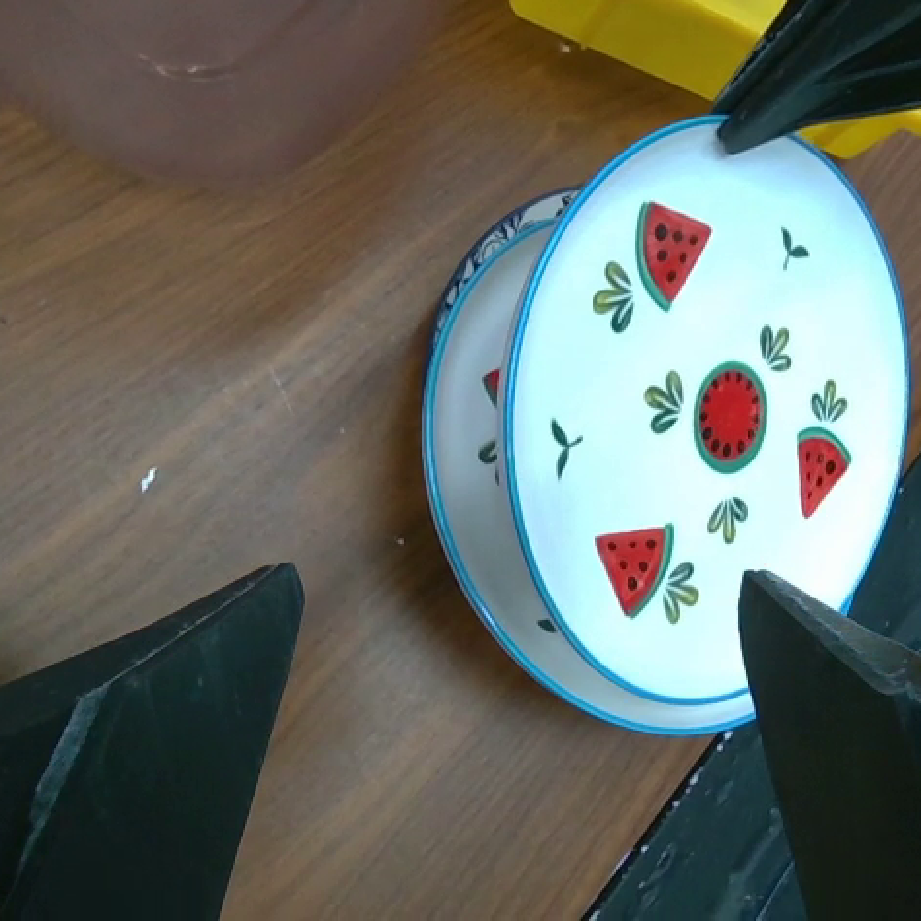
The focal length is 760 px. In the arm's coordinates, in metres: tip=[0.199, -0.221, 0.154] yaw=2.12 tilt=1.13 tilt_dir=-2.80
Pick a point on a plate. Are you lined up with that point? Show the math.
Plate: at (708, 366)
Spot straight below the gripper: (369, 616)
Gap right in the image ≈ 0.102 m
Gap up in the image ≈ 0.089 m
Image right, in the arm's axes = (cos(yaw), sin(yaw)) = (cos(2.12), sin(2.12)) = (-0.522, 0.853)
Image up, in the arm's axes = (-sin(yaw), cos(yaw)) = (-0.853, -0.522)
Move = gap right × image right + gap up × image up = 0.102 × (-0.522, 0.853) + 0.089 × (-0.853, -0.522) = (-0.129, 0.041) m
Target = tip + move = (0.199, -0.221) + (-0.129, 0.041) = (0.070, -0.180) m
Distance to move = √((-0.129)² + 0.041²) = 0.135 m
Lined up (within 0.02 m)? 0.135 ≥ 0.02, so no
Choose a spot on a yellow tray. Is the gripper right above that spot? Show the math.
Yellow tray: at (682, 35)
Spot straight below the gripper: (369, 616)
Gap right in the image ≈ 0.118 m
Gap up in the image ≈ 0.264 m
Image right, in the arm's axes = (cos(yaw), sin(yaw)) = (cos(2.12), sin(2.12)) = (-0.522, 0.853)
Image up, in the arm's axes = (-sin(yaw), cos(yaw)) = (-0.853, -0.522)
Move = gap right × image right + gap up × image up = 0.118 × (-0.522, 0.853) + 0.264 × (-0.853, -0.522) = (-0.287, -0.037) m
Target = tip + move = (0.199, -0.221) + (-0.287, -0.037) = (-0.088, -0.258) m
Distance to move = √((-0.287)² + (-0.037)²) = 0.289 m
Lined up (within 0.02 m)? 0.289 ≥ 0.02, so no
